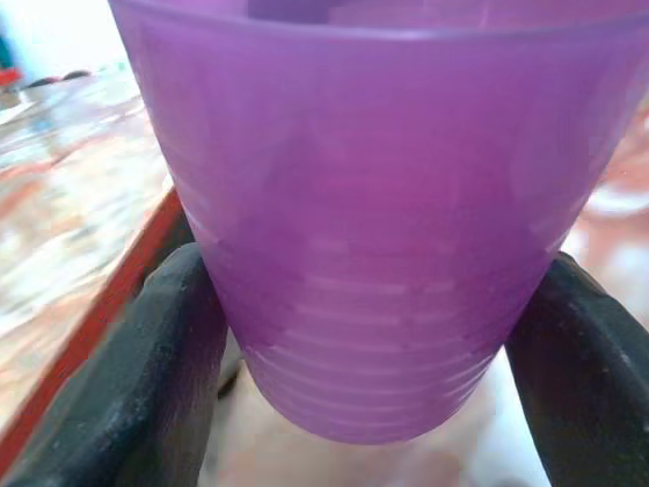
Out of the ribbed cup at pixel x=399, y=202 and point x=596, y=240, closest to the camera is the ribbed cup at pixel x=399, y=202.
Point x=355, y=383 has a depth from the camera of 2.9 inches.
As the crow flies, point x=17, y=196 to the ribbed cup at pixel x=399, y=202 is 20.7 inches.
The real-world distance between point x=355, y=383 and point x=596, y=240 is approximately 7.5 inches.
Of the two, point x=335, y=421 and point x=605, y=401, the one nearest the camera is point x=605, y=401.
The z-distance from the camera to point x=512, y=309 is 2.8 inches.
